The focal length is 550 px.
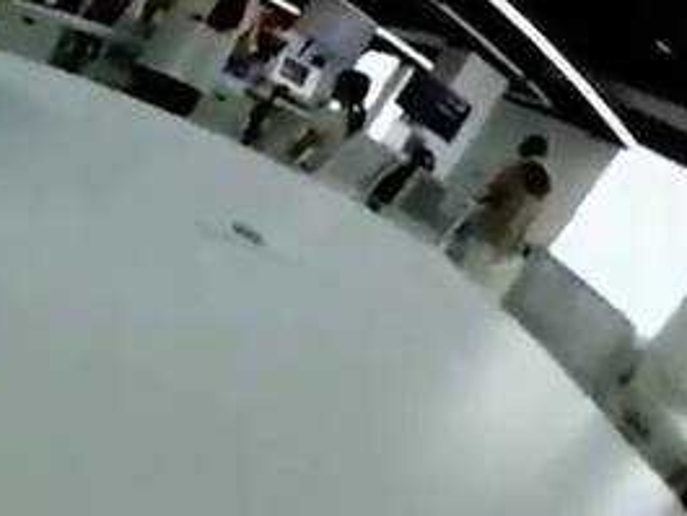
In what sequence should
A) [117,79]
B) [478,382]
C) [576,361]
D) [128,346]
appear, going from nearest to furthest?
[128,346] → [478,382] → [576,361] → [117,79]

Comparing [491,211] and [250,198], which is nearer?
[250,198]

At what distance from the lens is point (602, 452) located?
2.013 feet

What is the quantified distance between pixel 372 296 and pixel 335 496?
1.155 ft

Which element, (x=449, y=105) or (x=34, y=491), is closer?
(x=34, y=491)

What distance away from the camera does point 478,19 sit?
17.397ft

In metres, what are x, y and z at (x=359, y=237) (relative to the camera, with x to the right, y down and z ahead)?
(0.024, -0.032, 0.856)

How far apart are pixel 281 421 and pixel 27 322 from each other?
0.454 ft

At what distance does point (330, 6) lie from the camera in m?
3.164

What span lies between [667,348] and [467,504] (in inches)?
189.42

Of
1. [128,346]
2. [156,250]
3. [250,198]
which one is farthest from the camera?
[250,198]

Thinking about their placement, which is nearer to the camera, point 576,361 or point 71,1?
point 576,361

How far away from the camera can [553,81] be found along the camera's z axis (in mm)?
5633

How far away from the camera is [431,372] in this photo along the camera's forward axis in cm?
48.6

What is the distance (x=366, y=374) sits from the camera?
1.297ft

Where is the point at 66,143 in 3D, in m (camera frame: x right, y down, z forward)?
(-0.267, -0.123, 0.486)

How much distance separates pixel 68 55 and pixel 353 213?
250.7 cm

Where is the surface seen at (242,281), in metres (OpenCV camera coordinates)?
(-0.077, 0.017, 0.418)

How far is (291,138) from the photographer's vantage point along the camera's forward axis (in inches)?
115.55

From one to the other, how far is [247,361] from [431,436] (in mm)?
143

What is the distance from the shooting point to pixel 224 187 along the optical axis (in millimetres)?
664

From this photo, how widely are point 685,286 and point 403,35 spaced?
460.8 cm

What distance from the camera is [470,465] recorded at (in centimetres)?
35.9
